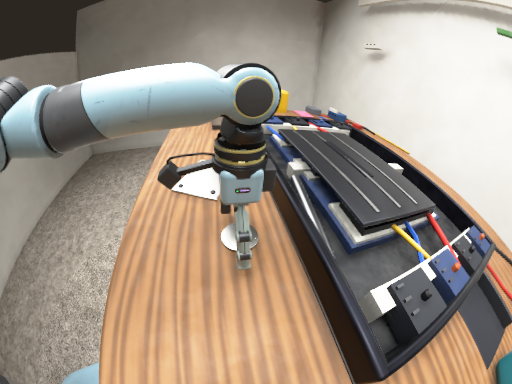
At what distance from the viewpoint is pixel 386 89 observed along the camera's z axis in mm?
1297

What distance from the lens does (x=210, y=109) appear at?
164 mm

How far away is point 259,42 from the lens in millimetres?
1968

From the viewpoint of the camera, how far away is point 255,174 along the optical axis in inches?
8.82

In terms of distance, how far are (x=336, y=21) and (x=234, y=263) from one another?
2.807 meters

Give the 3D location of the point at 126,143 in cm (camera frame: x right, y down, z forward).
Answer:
(-186.7, -69.9, 232.7)

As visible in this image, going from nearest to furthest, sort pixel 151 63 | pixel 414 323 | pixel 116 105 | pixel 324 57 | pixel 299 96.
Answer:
1. pixel 116 105
2. pixel 414 323
3. pixel 151 63
4. pixel 324 57
5. pixel 299 96

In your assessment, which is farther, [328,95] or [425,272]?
[328,95]

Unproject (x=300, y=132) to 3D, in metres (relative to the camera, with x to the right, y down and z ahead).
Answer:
(0.156, -0.208, 0.651)

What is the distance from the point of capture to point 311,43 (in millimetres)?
2060

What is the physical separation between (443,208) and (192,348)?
2.543 feet

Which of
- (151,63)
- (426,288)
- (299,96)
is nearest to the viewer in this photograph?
(426,288)

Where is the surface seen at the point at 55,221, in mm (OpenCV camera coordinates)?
(-1885, 277, 1123)

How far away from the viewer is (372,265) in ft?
0.990

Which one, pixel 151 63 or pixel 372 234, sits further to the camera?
pixel 151 63

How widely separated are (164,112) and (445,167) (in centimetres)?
157.1

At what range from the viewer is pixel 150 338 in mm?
180

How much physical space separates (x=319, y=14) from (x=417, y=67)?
5.773 ft

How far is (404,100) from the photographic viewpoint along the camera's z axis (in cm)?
114.1

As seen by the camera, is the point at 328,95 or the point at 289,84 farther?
the point at 289,84

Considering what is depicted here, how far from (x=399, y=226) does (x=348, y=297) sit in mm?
256

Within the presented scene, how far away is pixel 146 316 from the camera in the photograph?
20.4 cm

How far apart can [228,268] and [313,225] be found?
5.94 inches
